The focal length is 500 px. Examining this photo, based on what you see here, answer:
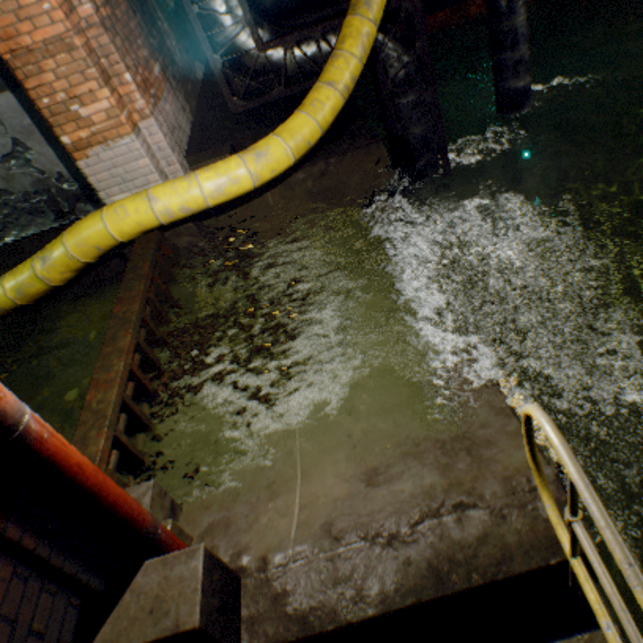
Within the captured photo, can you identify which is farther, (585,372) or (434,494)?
(585,372)

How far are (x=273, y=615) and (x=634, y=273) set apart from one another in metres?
10.4

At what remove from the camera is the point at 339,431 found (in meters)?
3.67

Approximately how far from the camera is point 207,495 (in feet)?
11.9

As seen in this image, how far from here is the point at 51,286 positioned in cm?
551

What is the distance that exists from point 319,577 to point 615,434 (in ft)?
23.1

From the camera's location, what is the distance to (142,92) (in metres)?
4.95

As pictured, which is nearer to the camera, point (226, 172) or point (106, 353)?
point (106, 353)

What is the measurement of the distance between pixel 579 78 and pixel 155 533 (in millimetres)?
15391

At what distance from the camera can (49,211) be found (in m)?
6.08

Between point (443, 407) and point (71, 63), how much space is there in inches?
169

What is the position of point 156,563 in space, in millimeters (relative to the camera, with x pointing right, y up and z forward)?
(-766, -1111, 2602)

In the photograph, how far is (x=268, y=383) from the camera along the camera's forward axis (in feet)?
14.4

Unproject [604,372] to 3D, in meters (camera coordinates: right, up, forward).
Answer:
(4.93, -0.85, 8.73)

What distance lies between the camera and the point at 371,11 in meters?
5.36

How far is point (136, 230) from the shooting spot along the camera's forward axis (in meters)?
5.13

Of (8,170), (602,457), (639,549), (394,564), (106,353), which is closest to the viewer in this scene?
(394,564)

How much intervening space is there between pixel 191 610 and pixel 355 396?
180cm

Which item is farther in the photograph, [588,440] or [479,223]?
[479,223]

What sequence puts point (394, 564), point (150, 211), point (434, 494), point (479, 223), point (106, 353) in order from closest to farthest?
point (394, 564), point (434, 494), point (106, 353), point (150, 211), point (479, 223)

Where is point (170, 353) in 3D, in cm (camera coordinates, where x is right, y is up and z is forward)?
(-140, -27, 490)

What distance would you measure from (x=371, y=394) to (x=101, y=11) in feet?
14.0

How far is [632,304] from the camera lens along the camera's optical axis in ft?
31.5
